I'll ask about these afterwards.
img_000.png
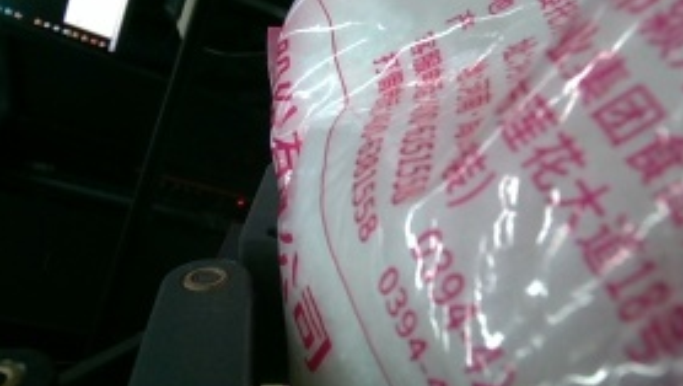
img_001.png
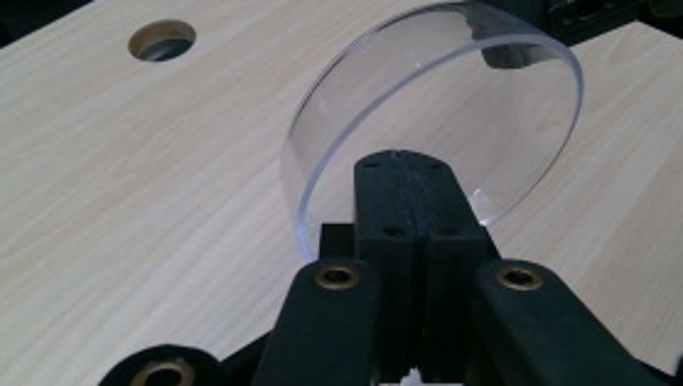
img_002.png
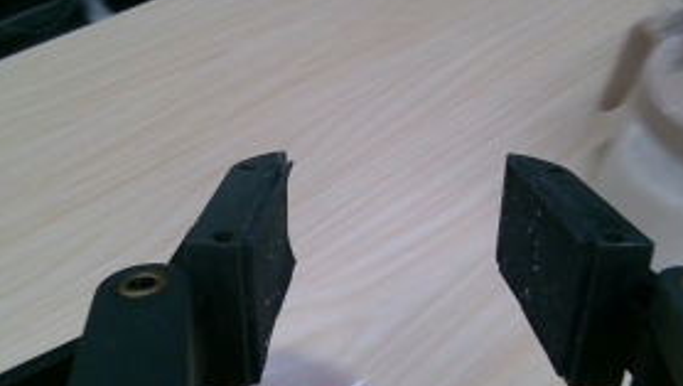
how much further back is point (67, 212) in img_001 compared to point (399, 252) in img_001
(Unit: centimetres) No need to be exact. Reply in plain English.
From the camera, point (67, 212) in img_001 is more distant than point (399, 252) in img_001 by 22 centimeters.
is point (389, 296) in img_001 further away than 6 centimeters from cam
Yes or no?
Yes.
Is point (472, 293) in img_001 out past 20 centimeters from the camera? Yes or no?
No.
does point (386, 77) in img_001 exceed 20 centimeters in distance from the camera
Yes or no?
No.
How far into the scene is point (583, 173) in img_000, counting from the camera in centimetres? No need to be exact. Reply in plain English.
From the lens, point (583, 173) in img_000 is about 6 centimeters away.
